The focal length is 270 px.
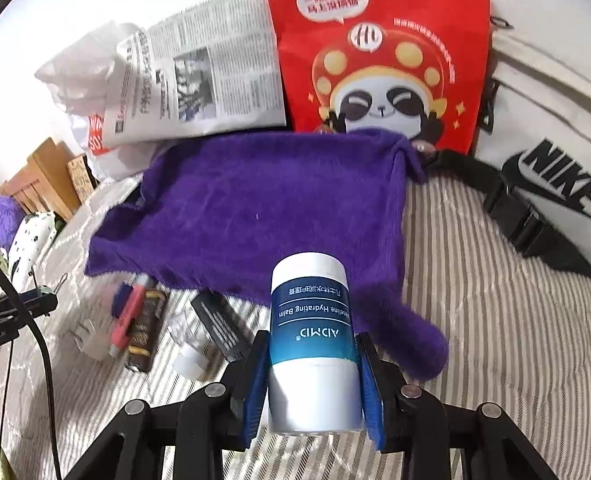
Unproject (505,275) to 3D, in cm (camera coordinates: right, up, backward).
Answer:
(18.0, -2.5, -18.2)

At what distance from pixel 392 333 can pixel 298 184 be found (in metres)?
0.195

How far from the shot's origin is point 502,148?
0.220 meters

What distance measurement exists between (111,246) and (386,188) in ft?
0.964

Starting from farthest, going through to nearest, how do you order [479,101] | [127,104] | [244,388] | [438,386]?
[127,104] → [479,101] → [438,386] → [244,388]

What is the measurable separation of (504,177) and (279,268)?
0.781ft

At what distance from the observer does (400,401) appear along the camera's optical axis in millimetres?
64

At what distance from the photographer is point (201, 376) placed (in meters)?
0.175

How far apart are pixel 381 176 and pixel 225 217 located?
0.560ft

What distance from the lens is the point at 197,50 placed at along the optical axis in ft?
0.908

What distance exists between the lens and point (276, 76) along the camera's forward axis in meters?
0.284

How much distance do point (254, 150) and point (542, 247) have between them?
1.130ft

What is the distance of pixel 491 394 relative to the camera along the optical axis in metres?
0.124

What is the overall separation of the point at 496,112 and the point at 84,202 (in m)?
0.686

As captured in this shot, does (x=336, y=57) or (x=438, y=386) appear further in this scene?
(x=336, y=57)

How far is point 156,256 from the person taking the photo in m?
0.218

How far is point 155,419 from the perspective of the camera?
2.36 inches

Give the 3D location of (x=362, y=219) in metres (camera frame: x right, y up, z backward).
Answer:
(0.061, 0.020, -0.244)

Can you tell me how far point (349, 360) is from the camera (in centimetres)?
8.9

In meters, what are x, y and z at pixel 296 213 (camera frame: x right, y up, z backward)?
(0.001, 0.026, -0.265)

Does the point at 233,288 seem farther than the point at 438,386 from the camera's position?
Yes

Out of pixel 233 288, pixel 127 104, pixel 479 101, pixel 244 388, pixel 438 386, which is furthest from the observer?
pixel 127 104

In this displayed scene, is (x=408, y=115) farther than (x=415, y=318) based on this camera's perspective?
Yes
